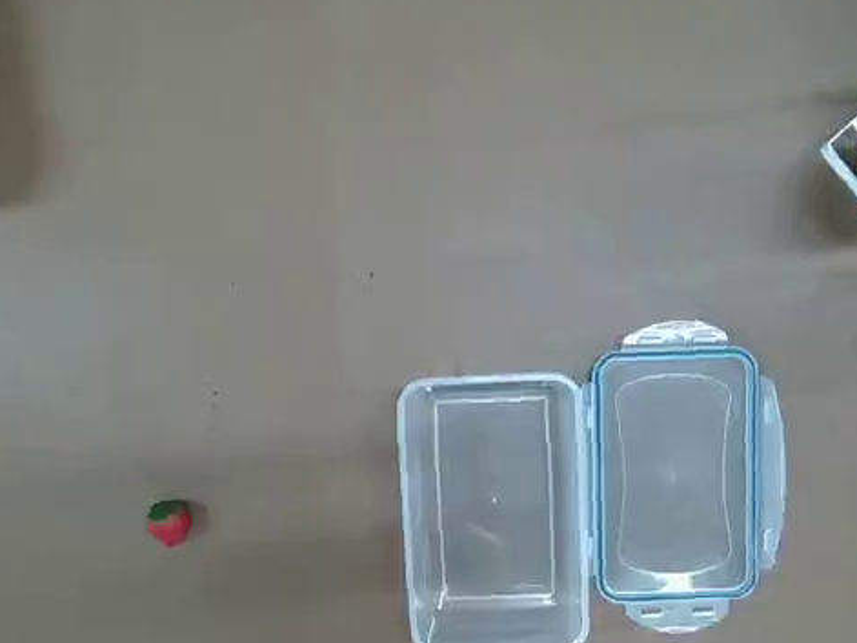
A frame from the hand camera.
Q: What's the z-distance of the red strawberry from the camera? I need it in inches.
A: 21.4 inches
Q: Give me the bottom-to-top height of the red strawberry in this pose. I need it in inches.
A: 0.9 inches
